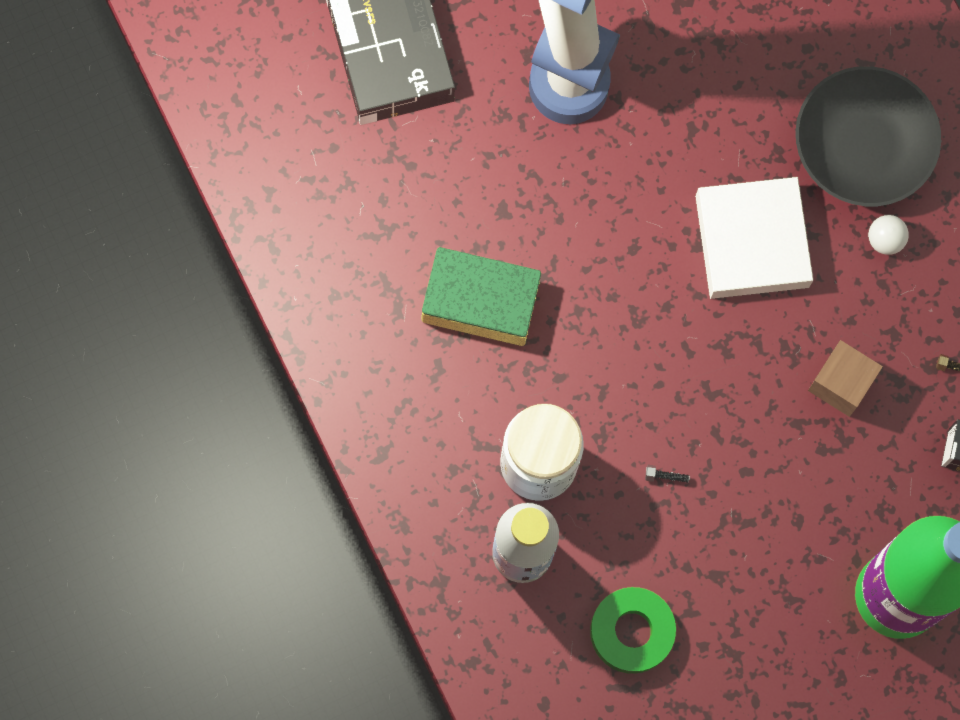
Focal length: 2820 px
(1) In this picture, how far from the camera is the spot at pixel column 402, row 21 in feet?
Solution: 8.2
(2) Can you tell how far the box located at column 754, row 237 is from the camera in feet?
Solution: 8.1
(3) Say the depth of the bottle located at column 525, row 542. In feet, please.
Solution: 7.5
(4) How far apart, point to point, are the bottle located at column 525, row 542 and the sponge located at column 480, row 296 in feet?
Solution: 0.8
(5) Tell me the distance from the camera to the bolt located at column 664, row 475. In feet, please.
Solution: 8.0
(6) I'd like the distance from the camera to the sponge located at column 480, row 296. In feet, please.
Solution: 8.0
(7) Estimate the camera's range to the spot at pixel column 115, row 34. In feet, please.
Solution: 10.6
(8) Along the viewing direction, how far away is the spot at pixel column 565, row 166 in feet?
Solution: 8.2
